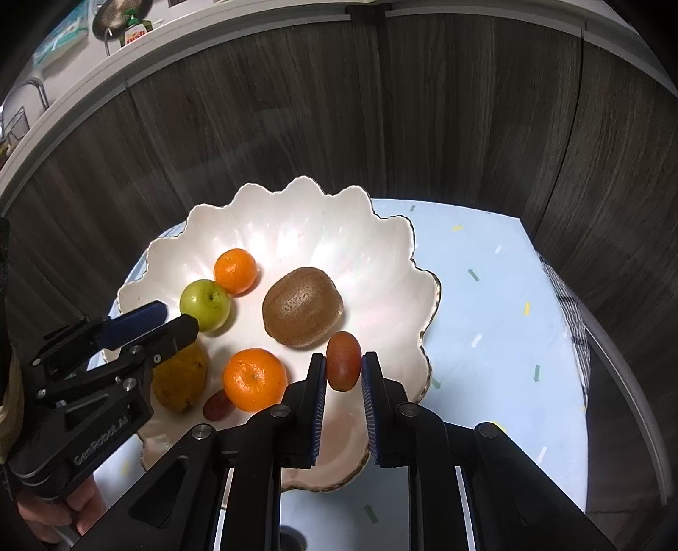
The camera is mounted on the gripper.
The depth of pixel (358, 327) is 21 centimeters.
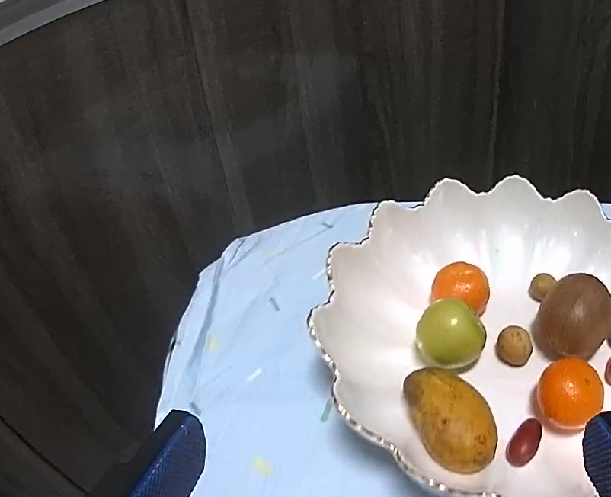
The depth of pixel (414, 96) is 58 centimeters.
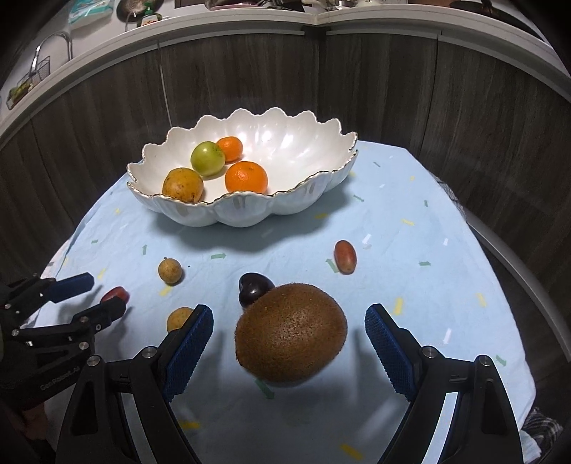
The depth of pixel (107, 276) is 17 centimeters.
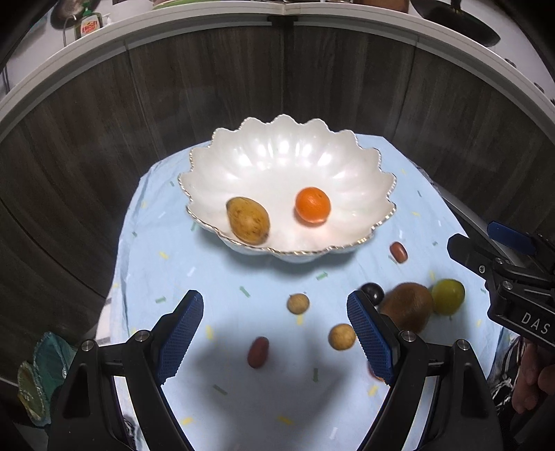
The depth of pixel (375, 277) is 24 centimeters.
